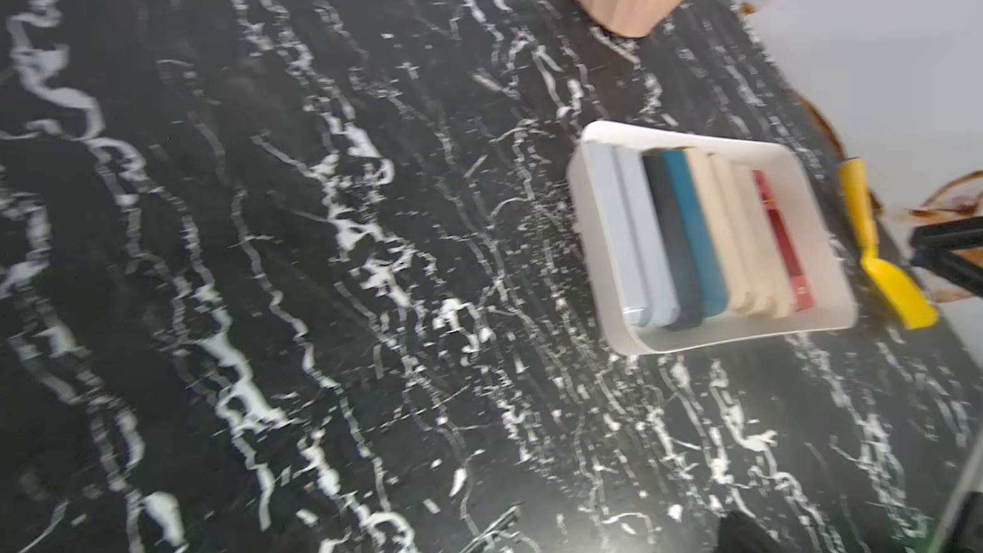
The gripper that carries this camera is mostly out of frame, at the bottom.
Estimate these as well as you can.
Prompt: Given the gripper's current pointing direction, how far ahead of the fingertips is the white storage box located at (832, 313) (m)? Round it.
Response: 0.29 m

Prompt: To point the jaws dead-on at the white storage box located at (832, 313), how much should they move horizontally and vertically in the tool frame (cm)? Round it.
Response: Right: 30 cm and down: 10 cm

